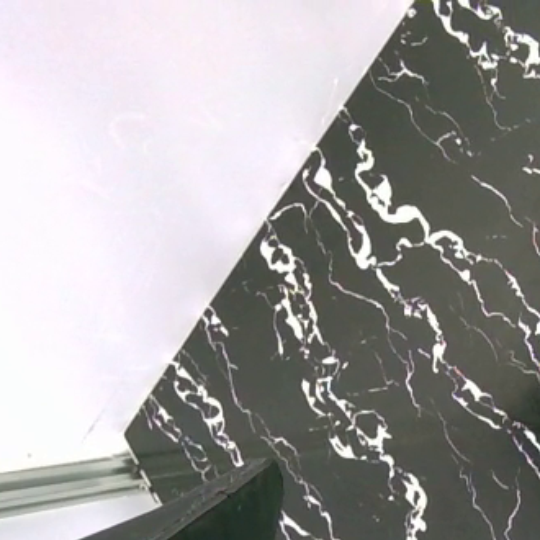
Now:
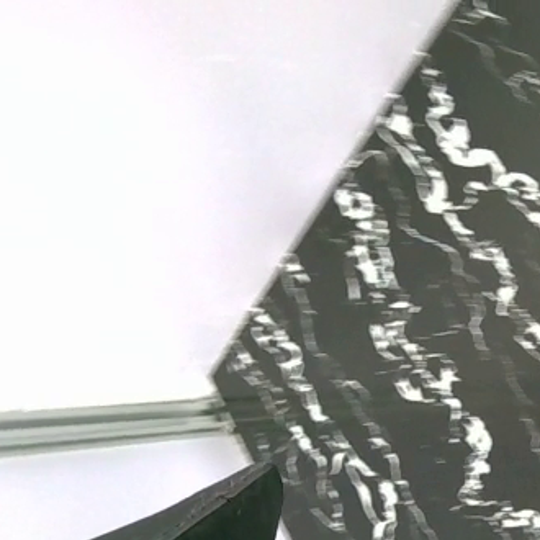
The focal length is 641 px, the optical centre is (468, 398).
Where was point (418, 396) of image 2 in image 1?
[350, 454]
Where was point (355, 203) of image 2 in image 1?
[280, 256]
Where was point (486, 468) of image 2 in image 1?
[423, 526]
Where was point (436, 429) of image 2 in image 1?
[372, 486]
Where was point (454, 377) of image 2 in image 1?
[385, 434]
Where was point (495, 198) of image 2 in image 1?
[423, 255]
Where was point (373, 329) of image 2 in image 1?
[304, 385]
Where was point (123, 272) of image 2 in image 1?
[26, 335]
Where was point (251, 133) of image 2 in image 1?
[166, 190]
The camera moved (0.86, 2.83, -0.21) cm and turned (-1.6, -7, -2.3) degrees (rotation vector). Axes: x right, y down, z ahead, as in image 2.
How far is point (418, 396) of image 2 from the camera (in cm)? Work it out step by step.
Same point in image 1: (350, 454)
Lens distortion: small
Corrected for the turn = (350, 454) rotated by (1.6, 7, 2.3) degrees = (428, 432)
Shift in y = 432 - 396 = 36 px
Pixels from centre = 432 - 398 = 34 px
Depth = (focal length × move down - pixels from centre × move ahead) / shift = (641 × 2.83 - 34 × (-0.21)) / 36 = (1814.03 - (-7.14)) / 36 = 1821.17 / 36 = 50.6 cm
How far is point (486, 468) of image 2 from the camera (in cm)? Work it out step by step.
Same point in image 1: (423, 526)
Lens distortion: small
Corrected for the turn = (423, 526) rotated by (1.6, 7, 2.3) degrees = (497, 507)
Shift in y = 507 - 468 = 39 px
Pixels from centre = 507 - 398 = 109 px
Depth = (focal length × move down - pixels from centre × move ahead) / shift = (641 × 2.83 - 109 × (-0.21)) / 39 = (1814.03 - (-22.89)) / 39 = 1836.92 / 39 = 47.1 cm
